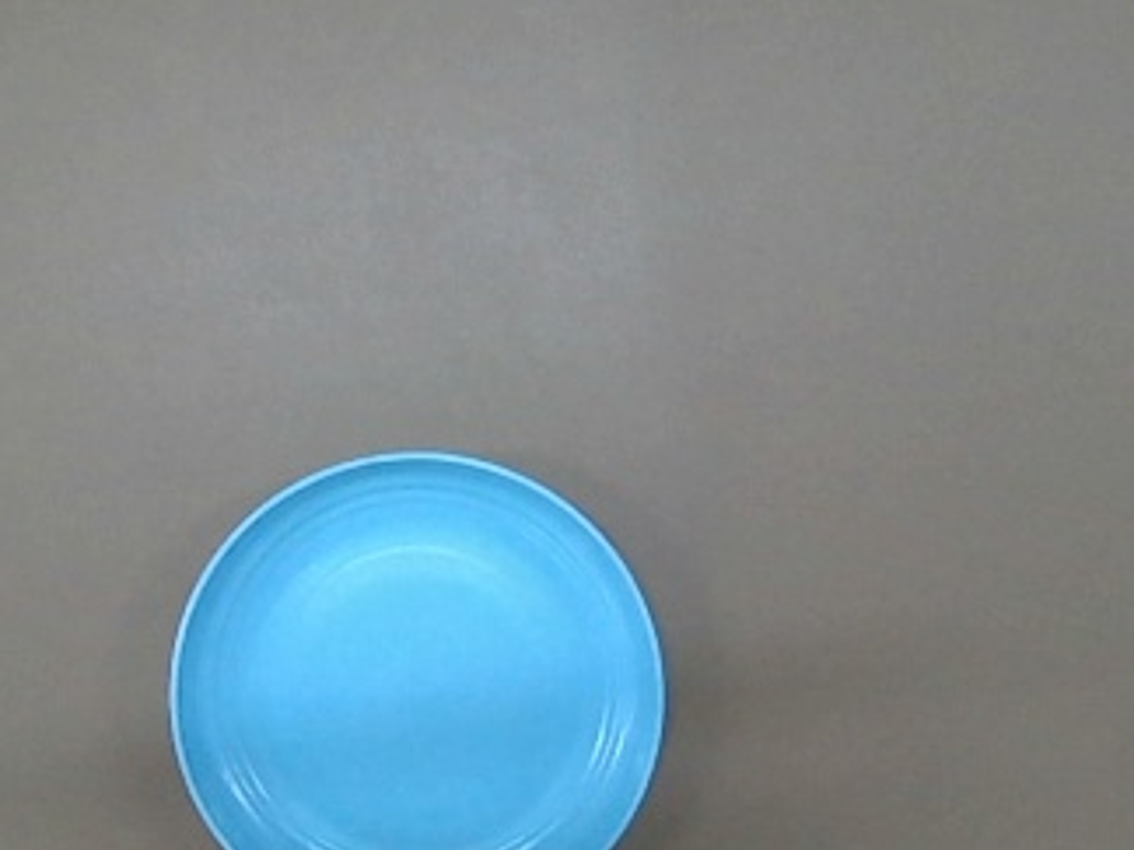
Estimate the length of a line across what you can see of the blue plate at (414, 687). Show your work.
Physical size ≈ 19.8 cm
Edges: (173, 697), (663, 697)
Apparent size = 663 - 173 = 490 px
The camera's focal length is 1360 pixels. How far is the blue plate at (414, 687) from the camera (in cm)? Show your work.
Depth = focal length * physical size / apparent size = 1360 * 19.8 / 490 = 55.0 cm
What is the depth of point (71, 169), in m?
0.56
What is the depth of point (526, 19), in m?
0.55
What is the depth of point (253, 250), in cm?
56.0
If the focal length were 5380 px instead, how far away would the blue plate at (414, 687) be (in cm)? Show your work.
Depth = focal length * physical size / apparent size = 5380 * 19.8 / 490 = 217.4 cm
